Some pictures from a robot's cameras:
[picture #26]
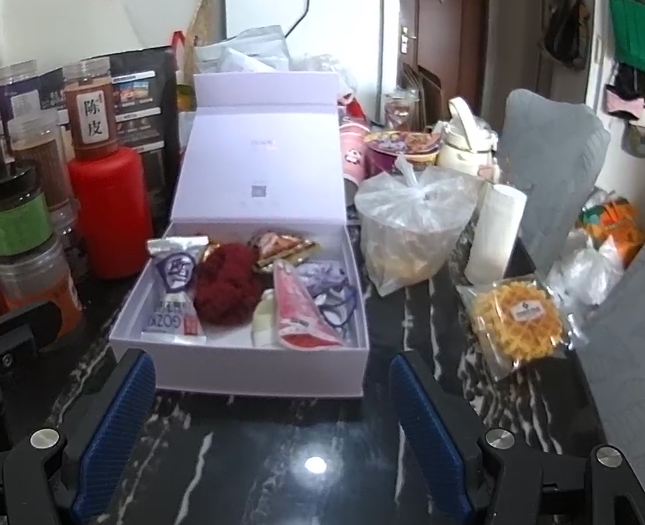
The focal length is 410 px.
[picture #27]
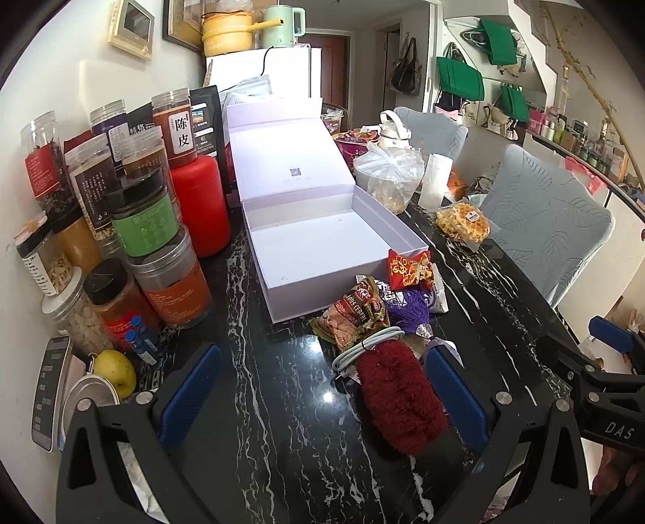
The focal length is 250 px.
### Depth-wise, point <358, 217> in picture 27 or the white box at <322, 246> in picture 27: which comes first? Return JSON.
{"result": "white box at <322, 246> in picture 27"}

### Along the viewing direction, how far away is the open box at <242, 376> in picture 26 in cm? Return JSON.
{"result_cm": 33.2}

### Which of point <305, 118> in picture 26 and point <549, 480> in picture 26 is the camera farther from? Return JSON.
{"result": "point <305, 118> in picture 26"}

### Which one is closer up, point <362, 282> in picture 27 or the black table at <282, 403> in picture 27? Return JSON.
{"result": "black table at <282, 403> in picture 27"}

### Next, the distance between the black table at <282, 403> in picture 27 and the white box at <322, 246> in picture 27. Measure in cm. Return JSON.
{"result_cm": 25.3}

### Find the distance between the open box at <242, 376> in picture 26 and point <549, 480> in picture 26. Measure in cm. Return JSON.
{"result_cm": 28.8}

